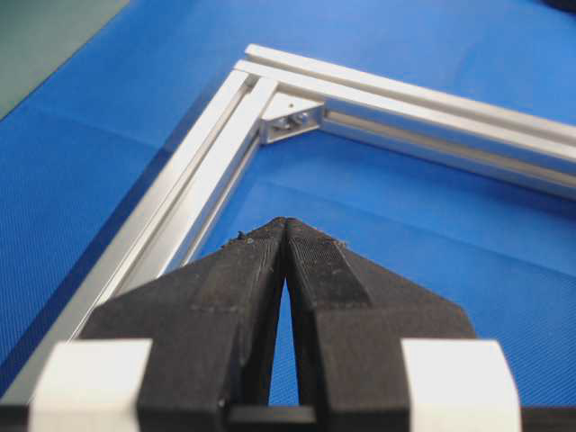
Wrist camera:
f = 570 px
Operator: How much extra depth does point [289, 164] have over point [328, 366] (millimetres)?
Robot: Approx. 253 mm
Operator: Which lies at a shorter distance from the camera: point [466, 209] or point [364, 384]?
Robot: Point [364, 384]
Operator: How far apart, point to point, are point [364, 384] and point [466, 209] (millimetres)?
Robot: Approx. 256 mm
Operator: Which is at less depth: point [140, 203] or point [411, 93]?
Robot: Point [140, 203]
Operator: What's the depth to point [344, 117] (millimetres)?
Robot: Approx. 333 mm
